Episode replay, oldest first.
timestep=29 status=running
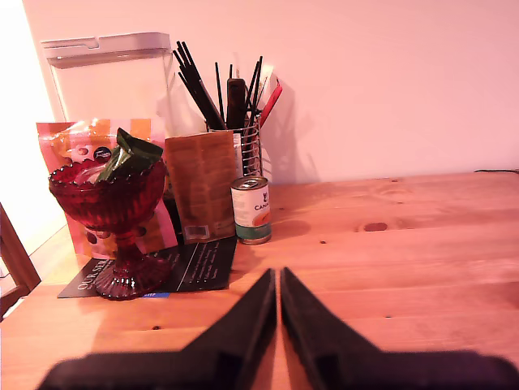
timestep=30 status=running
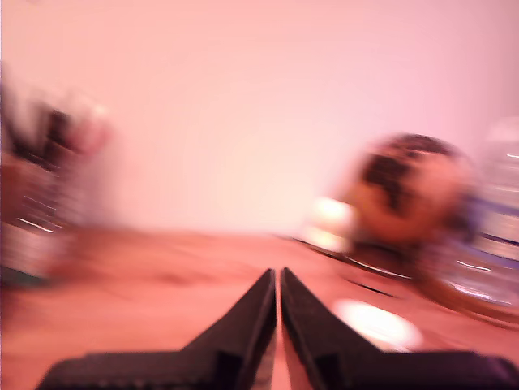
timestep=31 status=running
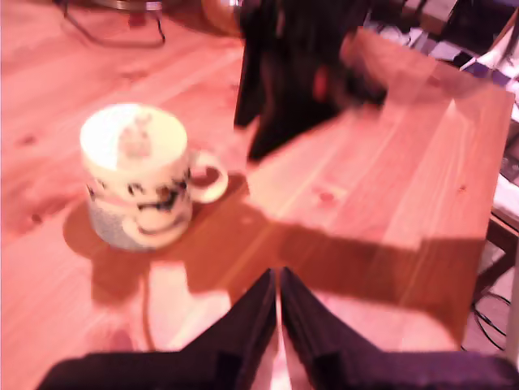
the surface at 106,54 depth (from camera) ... 46.1 cm.
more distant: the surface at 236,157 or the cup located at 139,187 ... The surface at 236,157.
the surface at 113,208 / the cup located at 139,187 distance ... 3.0 cm.
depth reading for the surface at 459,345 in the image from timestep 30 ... 49.9 cm.
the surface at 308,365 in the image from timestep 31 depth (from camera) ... 8.0 cm.
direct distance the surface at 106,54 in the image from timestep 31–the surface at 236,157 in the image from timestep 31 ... 23.1 cm.
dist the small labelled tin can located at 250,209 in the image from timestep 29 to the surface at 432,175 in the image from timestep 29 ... 42.0 cm.
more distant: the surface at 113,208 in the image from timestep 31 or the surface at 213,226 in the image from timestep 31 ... The surface at 213,226 in the image from timestep 31.
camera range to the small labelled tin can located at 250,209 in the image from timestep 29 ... 50.1 cm.
